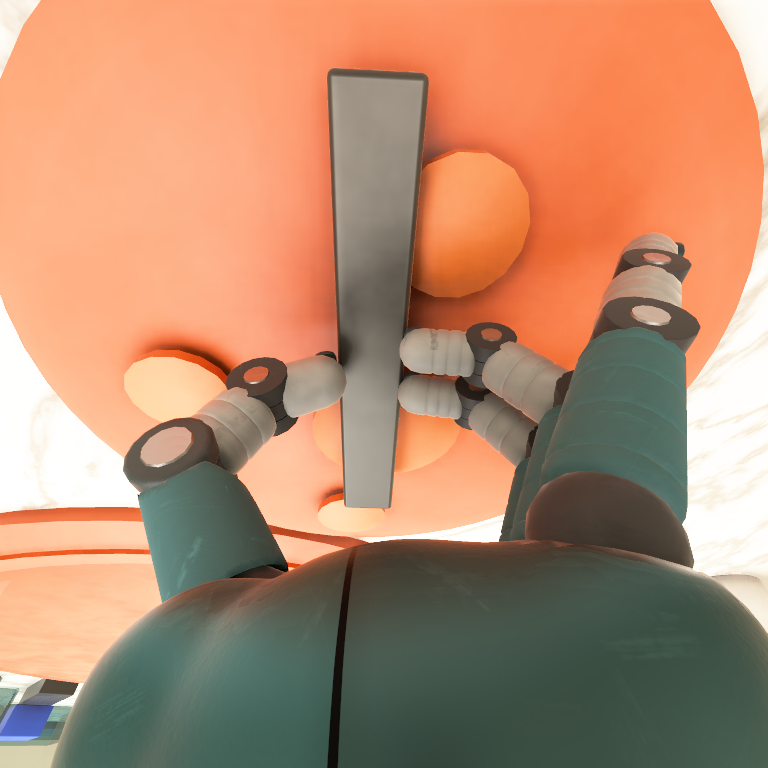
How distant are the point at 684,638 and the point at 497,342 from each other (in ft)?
0.285

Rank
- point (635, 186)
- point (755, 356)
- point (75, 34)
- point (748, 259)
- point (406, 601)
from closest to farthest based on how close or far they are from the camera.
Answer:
point (406, 601), point (75, 34), point (635, 186), point (748, 259), point (755, 356)

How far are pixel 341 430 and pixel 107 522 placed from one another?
25.9 centimetres

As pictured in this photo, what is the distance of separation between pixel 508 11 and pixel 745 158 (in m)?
0.102

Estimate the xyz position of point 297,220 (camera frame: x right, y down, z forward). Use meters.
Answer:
(-0.031, -0.058, 0.124)

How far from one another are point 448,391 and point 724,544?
1.586ft

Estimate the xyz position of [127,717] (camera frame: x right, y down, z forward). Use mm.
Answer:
(-26, 34, 36)

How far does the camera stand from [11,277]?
141mm

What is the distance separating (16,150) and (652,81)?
0.657 ft

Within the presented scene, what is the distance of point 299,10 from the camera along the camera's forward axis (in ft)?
0.300

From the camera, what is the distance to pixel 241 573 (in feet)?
0.234

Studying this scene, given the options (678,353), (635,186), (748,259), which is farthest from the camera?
(748,259)

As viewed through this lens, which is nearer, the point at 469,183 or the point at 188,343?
the point at 469,183

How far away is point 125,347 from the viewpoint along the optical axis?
0.158m

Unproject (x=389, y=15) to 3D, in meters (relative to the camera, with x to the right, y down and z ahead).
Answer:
(0.001, -0.098, 0.093)

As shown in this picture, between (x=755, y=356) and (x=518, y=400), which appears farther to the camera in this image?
(x=755, y=356)

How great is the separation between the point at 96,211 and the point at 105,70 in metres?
0.042

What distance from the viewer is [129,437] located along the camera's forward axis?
0.201 m

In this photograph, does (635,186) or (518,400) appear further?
(635,186)

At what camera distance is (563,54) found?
0.325 ft

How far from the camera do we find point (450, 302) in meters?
0.147

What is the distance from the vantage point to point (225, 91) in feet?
0.332

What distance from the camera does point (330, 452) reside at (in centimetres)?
18.5
